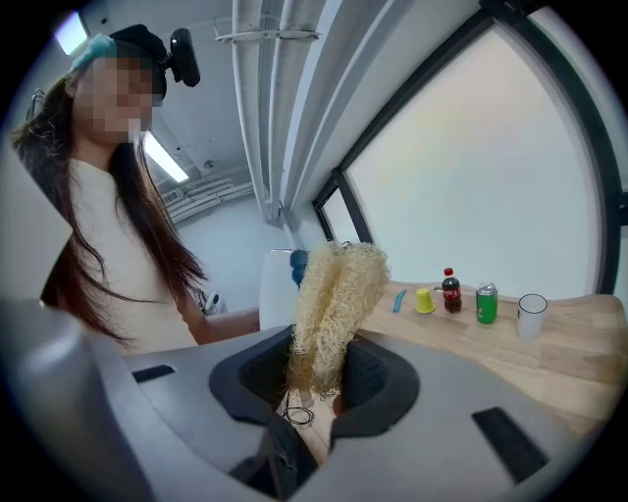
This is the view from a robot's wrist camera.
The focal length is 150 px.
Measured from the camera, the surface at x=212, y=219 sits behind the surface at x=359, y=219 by 1268 millimetres.
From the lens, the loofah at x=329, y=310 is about 87 millimetres away.
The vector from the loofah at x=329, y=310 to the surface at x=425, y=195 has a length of 1027 millimetres.
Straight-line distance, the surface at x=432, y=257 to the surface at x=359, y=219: 741 millimetres.
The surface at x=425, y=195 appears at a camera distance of 757 millimetres.
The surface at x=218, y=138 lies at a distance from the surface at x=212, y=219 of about 1593 millimetres.
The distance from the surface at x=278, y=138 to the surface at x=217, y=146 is 1634 millimetres.
